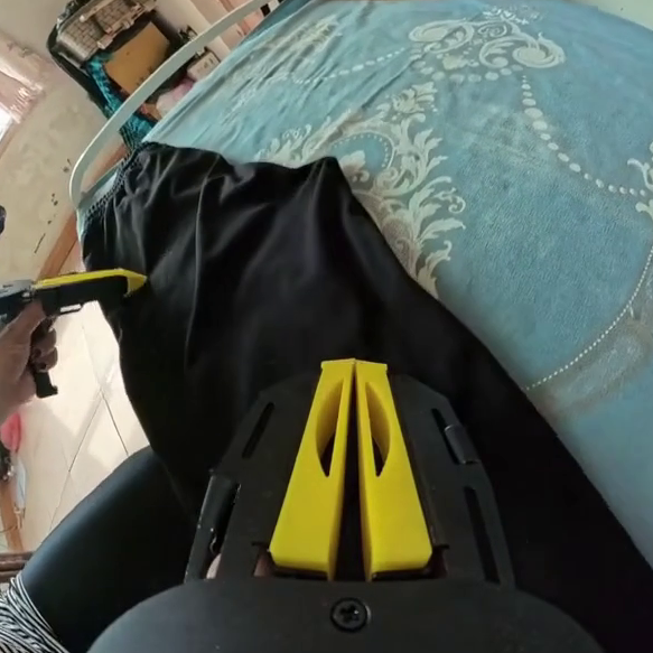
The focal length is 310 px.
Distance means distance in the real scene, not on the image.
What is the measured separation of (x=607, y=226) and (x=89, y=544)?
677 millimetres

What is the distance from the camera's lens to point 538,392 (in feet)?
0.711

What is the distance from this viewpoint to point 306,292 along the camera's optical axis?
12.08 inches

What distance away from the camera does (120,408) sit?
1.508 metres

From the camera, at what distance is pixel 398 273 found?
269 mm

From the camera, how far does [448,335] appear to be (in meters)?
0.236

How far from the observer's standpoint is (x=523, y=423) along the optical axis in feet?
0.644

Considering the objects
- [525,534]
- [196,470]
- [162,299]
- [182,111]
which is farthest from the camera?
[182,111]

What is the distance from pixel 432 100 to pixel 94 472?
2269 mm

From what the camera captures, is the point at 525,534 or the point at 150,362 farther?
the point at 150,362

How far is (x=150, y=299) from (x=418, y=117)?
0.441 meters

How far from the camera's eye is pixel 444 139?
1.118 feet

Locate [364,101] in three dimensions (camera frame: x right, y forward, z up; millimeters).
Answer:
(52, 424, 349)

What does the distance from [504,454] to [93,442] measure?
7.197 ft

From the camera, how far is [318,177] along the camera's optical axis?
0.353 metres

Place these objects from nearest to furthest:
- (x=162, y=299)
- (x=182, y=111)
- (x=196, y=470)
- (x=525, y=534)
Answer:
1. (x=525, y=534)
2. (x=196, y=470)
3. (x=162, y=299)
4. (x=182, y=111)

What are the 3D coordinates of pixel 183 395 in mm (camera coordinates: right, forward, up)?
(-166, 336, -75)

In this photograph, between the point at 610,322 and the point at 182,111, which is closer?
the point at 610,322

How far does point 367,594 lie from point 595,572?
250 mm

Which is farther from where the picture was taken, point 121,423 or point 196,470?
point 121,423

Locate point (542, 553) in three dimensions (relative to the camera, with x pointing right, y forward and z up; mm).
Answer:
(159, 155, -161)

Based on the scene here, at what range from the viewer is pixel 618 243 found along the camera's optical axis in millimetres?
220

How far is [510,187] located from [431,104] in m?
0.187
